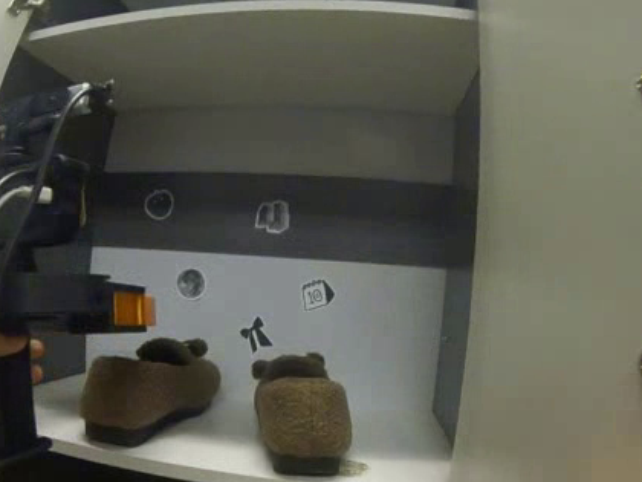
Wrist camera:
Prompt: Compute the depth of pixel column 40, row 418 in camera coordinates.
Response: 0.390m

Prompt: I need to know which is nearer the camera, pixel column 486, row 456 or pixel column 109, row 262.
Response: pixel column 486, row 456

Prompt: distance camera pixel column 599, row 296
Response: 0.149m

Prompt: Pixel column 233, row 354 and pixel column 193, row 6: which is further from the camera?
Response: pixel column 233, row 354

Prompt: Where along the depth axis is pixel column 346, row 45, counting from the camera?
Response: 0.476m

Prompt: Please compute the straight-line distance between pixel column 193, row 6 and pixel column 233, row 354.
Response: 0.482m

Prompt: distance pixel column 40, row 418 and pixel column 346, row 45
Response: 0.523m

